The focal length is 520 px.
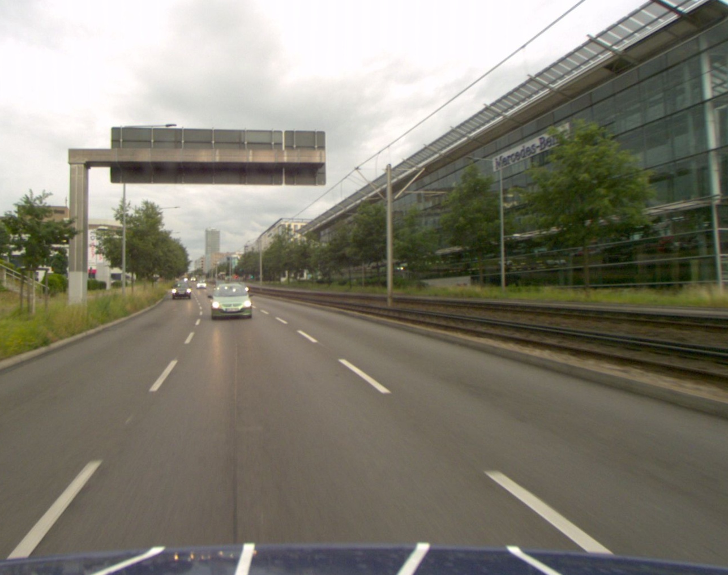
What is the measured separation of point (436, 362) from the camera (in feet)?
33.1

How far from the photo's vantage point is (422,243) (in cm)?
5818

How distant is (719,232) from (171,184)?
3971 centimetres

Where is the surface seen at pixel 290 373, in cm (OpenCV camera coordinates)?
(-136, 151, 894)

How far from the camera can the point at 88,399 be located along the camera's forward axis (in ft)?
23.0

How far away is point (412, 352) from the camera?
11.4 m

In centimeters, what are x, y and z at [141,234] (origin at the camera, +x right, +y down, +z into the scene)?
(-1629, -388, 3486)

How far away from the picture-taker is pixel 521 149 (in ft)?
195

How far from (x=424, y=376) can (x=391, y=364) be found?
1.27 m

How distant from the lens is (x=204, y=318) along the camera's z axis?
22.3m

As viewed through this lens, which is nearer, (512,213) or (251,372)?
(251,372)

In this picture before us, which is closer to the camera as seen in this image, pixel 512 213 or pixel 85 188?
pixel 85 188

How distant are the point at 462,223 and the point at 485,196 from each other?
4749 mm

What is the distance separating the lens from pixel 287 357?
10.8 m

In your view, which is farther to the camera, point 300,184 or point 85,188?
point 300,184

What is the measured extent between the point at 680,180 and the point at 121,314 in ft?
142

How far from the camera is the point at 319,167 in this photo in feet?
79.7

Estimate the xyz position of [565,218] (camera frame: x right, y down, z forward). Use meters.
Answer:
(11.64, -4.26, 35.19)

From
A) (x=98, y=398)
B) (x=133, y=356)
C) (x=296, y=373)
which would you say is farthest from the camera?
(x=133, y=356)

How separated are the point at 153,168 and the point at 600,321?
1784 cm

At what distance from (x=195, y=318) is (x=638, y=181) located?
27918 mm

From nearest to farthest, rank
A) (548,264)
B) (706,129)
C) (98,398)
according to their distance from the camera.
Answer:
1. (98,398)
2. (706,129)
3. (548,264)

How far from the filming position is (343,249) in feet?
257
